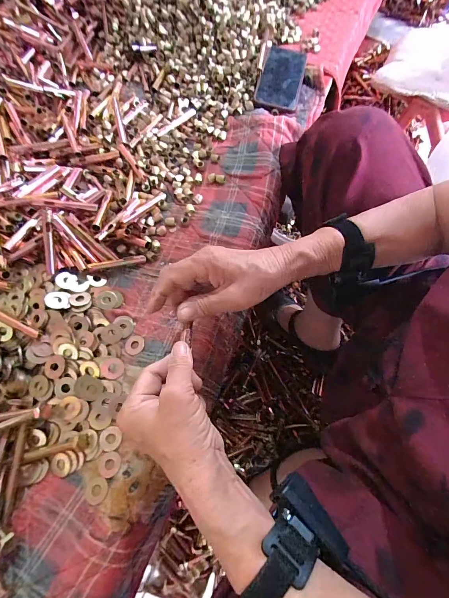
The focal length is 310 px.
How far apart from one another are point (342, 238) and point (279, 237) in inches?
16.57

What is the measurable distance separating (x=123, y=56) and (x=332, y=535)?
0.808m

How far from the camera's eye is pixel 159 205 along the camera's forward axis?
18.32 inches

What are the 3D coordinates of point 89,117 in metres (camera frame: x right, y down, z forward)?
(-0.221, -0.304, 0.537)

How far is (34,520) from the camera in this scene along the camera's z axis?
0.328 metres

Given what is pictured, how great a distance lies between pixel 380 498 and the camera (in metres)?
0.294

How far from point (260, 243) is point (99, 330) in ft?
0.803

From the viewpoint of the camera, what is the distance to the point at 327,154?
0.379 m

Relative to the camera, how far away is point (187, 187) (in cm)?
47.3

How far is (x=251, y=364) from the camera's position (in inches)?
28.37

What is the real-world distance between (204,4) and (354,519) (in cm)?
82.5

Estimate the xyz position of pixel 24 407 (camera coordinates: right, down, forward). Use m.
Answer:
(-0.219, 0.122, 0.364)

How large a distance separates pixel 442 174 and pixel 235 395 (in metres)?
0.746

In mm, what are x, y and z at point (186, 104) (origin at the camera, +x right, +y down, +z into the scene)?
(-61, -338, 540)

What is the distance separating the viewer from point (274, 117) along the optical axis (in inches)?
18.81

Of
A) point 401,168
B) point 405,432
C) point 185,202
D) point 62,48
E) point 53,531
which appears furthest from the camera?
point 62,48

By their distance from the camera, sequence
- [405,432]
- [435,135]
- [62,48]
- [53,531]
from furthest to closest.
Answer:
[435,135] > [62,48] > [53,531] > [405,432]

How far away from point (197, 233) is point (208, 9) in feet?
1.480

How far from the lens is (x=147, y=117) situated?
1.729 feet

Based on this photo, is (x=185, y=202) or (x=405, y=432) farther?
(x=185, y=202)

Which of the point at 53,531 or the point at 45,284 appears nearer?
the point at 53,531

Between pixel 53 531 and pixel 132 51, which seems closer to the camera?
pixel 53 531

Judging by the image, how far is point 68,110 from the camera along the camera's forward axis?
52.9 cm
